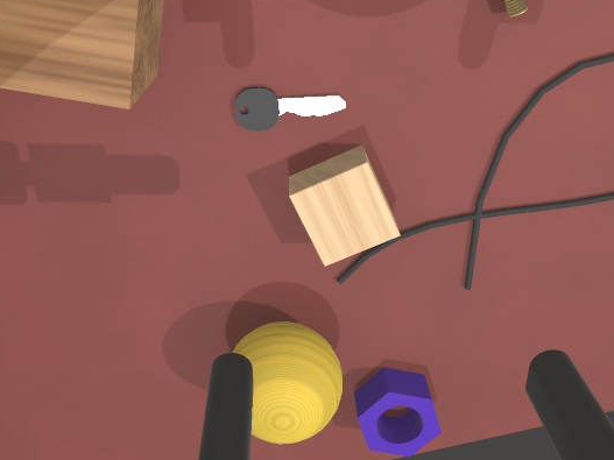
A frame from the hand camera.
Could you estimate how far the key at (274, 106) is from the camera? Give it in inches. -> 11.5 inches
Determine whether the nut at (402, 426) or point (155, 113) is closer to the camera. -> Point (155, 113)
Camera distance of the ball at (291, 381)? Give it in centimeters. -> 29.7 centimeters
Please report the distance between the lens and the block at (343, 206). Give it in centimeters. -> 29.1 centimeters
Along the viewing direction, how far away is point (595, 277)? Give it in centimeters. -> 33.7 centimeters
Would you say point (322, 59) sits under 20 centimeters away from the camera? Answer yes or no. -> No
